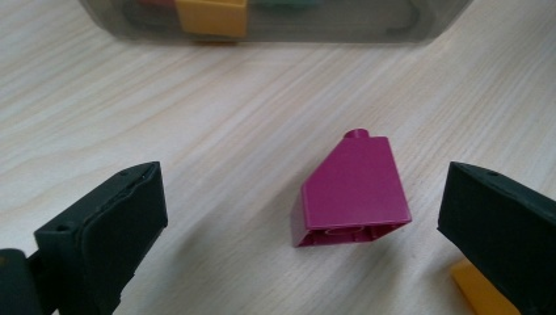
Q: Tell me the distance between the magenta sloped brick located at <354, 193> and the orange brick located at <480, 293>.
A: Looks like 4.8cm.
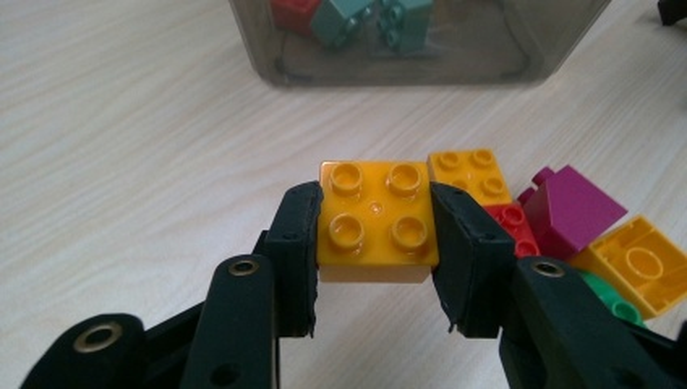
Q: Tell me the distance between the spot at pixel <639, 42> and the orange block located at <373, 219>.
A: Looks like 28.5cm.
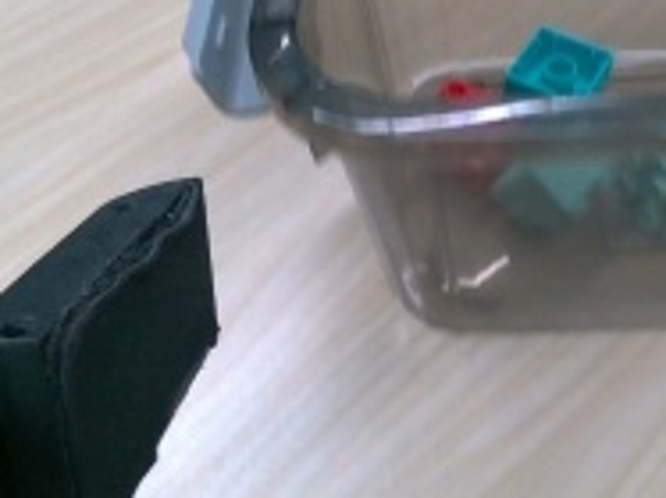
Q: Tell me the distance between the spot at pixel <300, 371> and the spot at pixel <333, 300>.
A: Looks like 2.8cm.
